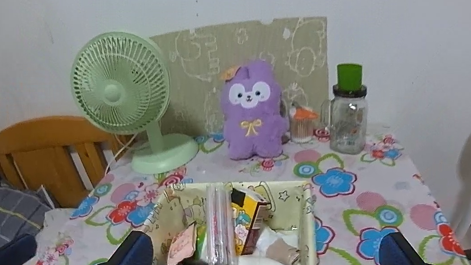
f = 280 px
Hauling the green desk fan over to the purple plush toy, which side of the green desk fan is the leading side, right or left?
Right.
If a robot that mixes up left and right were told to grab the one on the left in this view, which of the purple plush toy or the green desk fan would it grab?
The purple plush toy.
